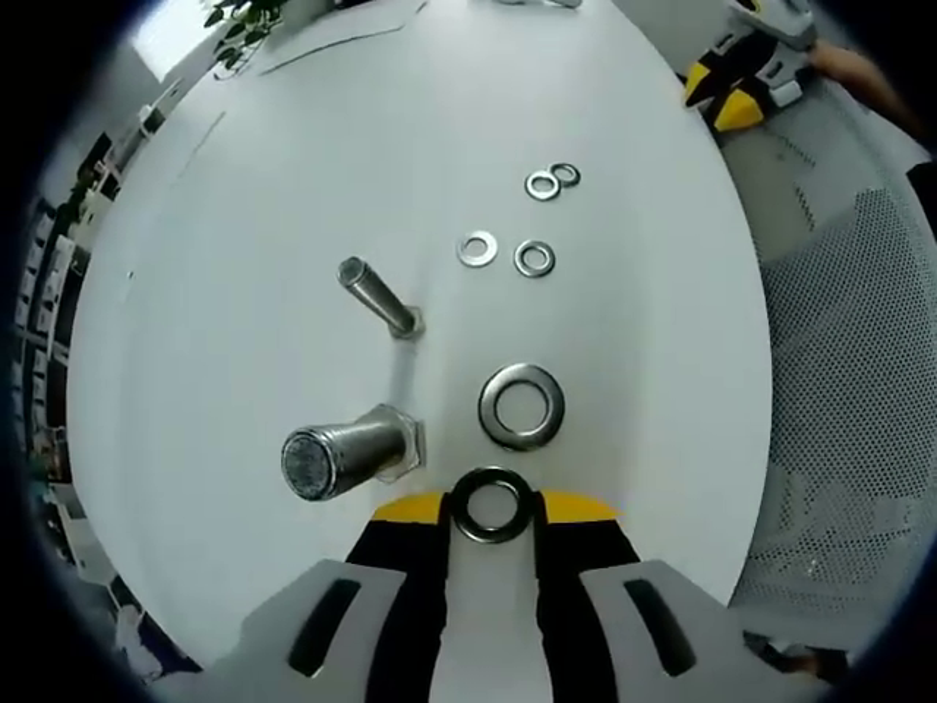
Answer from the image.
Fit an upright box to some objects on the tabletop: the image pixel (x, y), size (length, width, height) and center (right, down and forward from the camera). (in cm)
large silver bolt: [385, 443], [2.5, 2.4, 7.1], [-3.2, 3.3, 9.7] cm
large silver bolt: [403, 321], [1.3, 0.9, 6.4], [-2.9, -1.5, 10.9] cm

